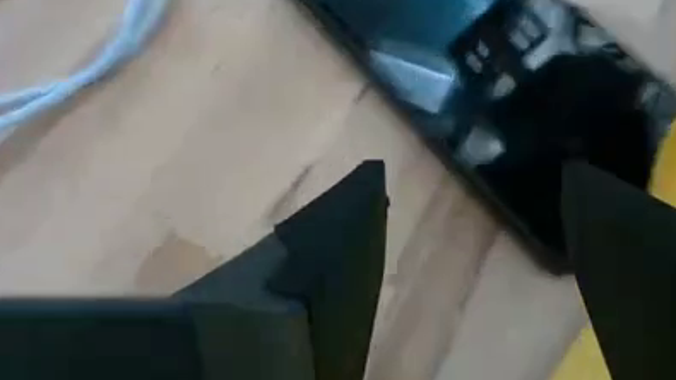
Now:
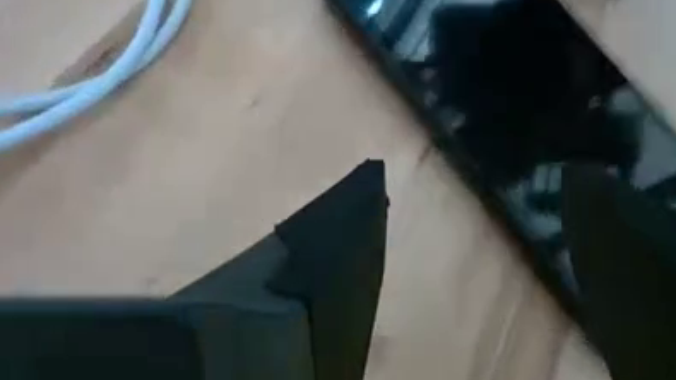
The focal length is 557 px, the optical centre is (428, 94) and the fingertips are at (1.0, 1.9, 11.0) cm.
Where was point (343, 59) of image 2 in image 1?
[292, 25]
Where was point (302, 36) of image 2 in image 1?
[258, 13]
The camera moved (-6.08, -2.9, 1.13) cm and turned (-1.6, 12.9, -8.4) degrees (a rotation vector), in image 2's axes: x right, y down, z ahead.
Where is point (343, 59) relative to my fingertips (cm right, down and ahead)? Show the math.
Same point in image 1: (292, 25)
Lens distortion: small
Without the rotation = (292, 25) rotated by (1.6, -12.9, 8.4) degrees = (163, -28)
Shift in x = 163 - 343 = -180 px
Pixels from centre = 163 - 428 = -265 px
Depth = (focal length * move right - pixels from centre * move ahead) / shift = (557 * (-6.08) - (-265) * 1.13) / (-180) = (-3386.56 - (-299.45)) / (-180) = -3087.11 / (-180) = 17.2 cm
Right of the camera = (x - centre x) * depth / focal length = (343 - 428) * 17.2 / 557 = -2.6 cm
Down from the camera = (y - centre y) * depth / focal length = (59 - 94) * 17.2 / 557 = -1.1 cm
From the fingertips = (right, down, depth) - fingertips = (-2.6, -1.1, 17.2) - (1.0, 1.9, 11.0) = (-3.6, -3.0, 6.2) cm
Between the fingers? no
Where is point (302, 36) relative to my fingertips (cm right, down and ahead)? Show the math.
Same point in image 1: (258, 13)
Lens distortion: small
Without the rotation = (258, 13) rotated by (1.6, -12.9, 8.4) degrees = (124, -48)
Shift in x = 124 - 302 = -178 px
Pixels from centre = 124 - 428 = -304 px
Depth = (focal length * move right - pixels from centre * move ahead) / shift = (557 * (-6.08) - (-304) * 1.13) / (-178) = (-3386.56 - (-343.52)) / (-178) = -3043.04 / (-178) = 17.1 cm
Right of the camera = (x - centre x) * depth / focal length = (302 - 428) * 17.1 / 557 = -3.9 cm
Down from the camera = (y - centre y) * depth / focal length = (36 - 94) * 17.1 / 557 = -1.8 cm
From the fingertips = (right, down, depth) - fingertips = (-3.9, -1.8, 17.1) - (1.0, 1.9, 11.0) = (-4.9, -3.7, 6.1) cm
Between the fingers? no
